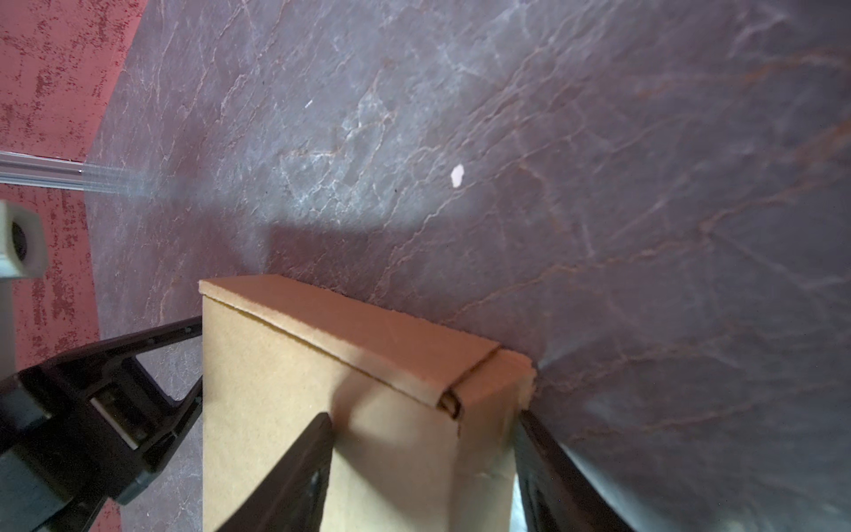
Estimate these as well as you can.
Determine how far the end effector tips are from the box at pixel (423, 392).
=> Approximately 0.030 m.
